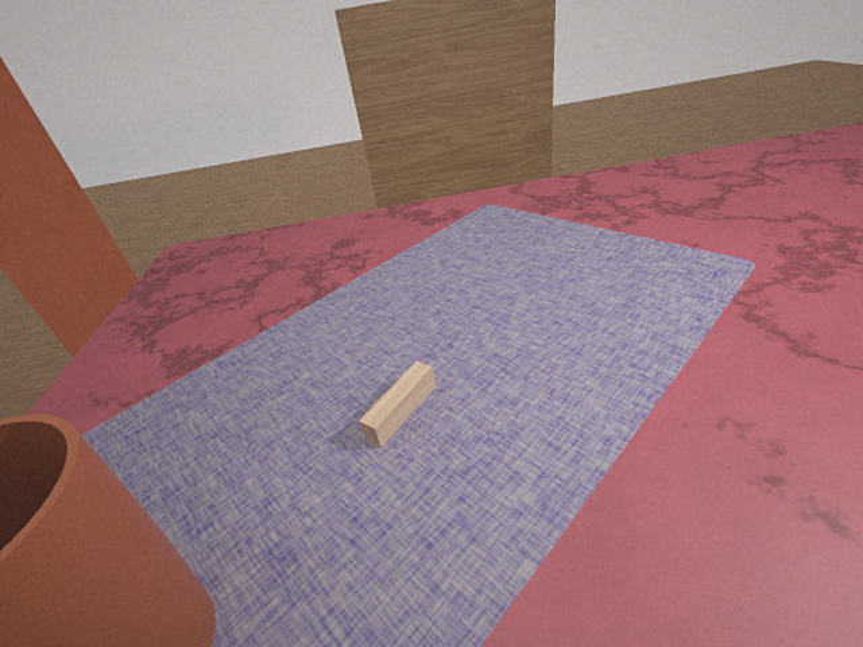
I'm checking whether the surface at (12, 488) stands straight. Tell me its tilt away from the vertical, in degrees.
2°
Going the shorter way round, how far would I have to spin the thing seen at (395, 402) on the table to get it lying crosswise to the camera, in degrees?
55°
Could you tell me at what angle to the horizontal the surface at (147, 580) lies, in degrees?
87°
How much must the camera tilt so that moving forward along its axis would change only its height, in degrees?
54°
